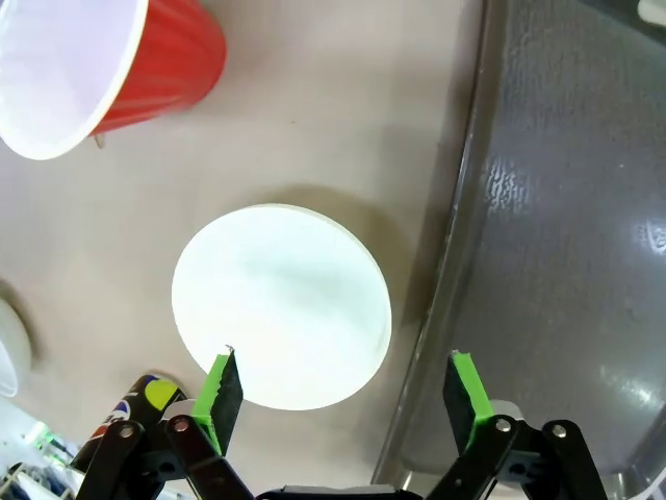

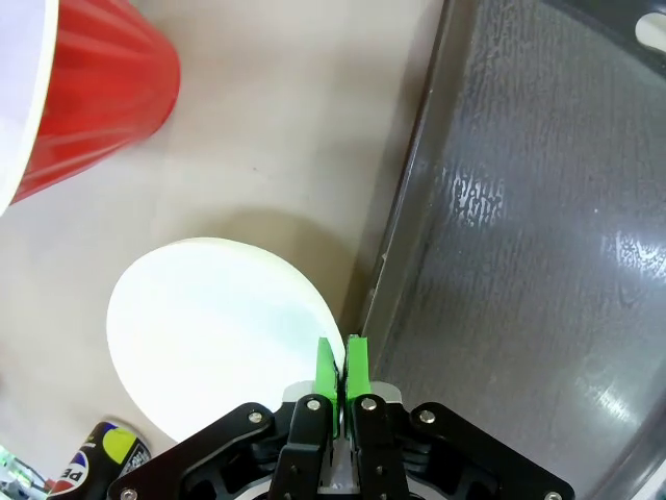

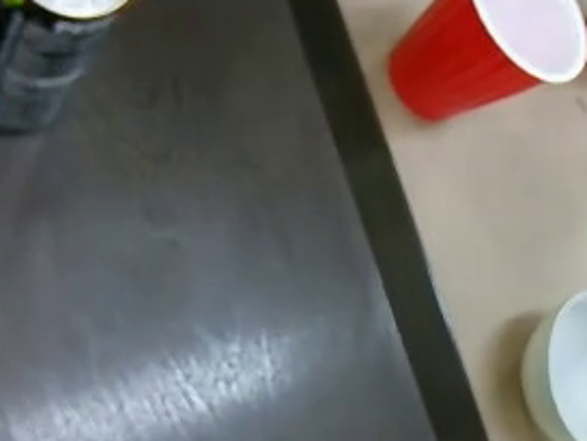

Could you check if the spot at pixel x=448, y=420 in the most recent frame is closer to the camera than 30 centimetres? No
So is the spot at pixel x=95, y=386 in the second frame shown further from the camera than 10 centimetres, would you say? Yes
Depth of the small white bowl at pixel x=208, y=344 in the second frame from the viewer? Approximately 16.8 centimetres
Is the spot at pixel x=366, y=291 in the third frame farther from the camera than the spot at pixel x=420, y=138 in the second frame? Yes
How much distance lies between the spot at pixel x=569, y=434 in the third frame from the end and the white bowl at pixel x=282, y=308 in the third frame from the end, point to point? Approximately 13.2 centimetres
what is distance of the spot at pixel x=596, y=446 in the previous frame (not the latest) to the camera Approximately 21.2 centimetres
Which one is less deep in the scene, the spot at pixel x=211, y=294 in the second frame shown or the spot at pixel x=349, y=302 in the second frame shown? The spot at pixel x=211, y=294 in the second frame shown
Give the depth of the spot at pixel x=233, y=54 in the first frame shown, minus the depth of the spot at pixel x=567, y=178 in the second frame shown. 3.0 centimetres
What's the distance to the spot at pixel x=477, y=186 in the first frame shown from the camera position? Approximately 19.0 centimetres
